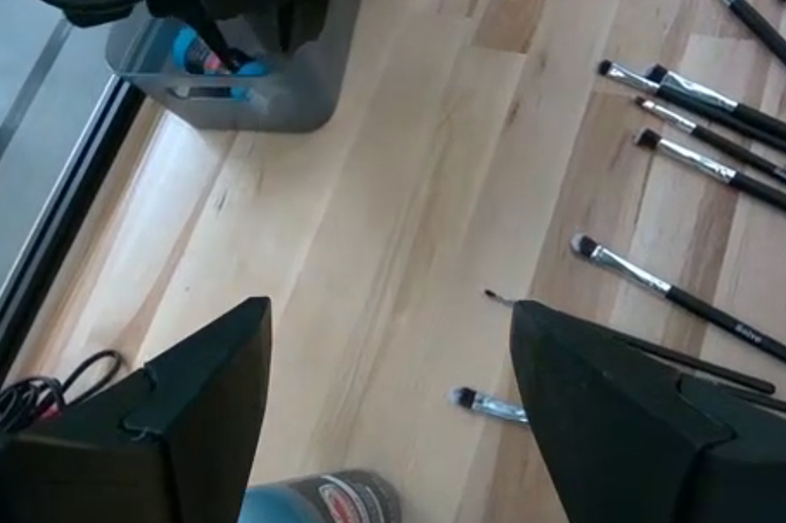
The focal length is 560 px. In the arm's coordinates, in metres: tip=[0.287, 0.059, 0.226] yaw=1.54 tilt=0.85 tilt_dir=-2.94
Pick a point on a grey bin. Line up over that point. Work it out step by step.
Grey bin: pixel (289, 104)
Where the gripper would land: (463, 452)
Gap right in the image ≈ -0.085 m
Gap up in the image ≈ 0.202 m
Image right, in the arm's axes = (cos(yaw), sin(yaw)) = (cos(1.54), sin(1.54)) = (0.031, 1.000)
Image up, in the arm's axes = (-sin(yaw), cos(yaw)) = (-1.000, 0.031)
Move = gap right × image right + gap up × image up = -0.085 × (0.031, 1.000) + 0.202 × (-1.000, 0.031) = (-0.205, -0.079) m
Goal = tip + move = (0.287, 0.059) + (-0.205, -0.079) = (0.082, -0.020) m
Length of the move = √((-0.205)² + (-0.079)²) = 0.220 m
Lined up before the move (within 0.02 m)? 0.220 ≥ 0.02, so no
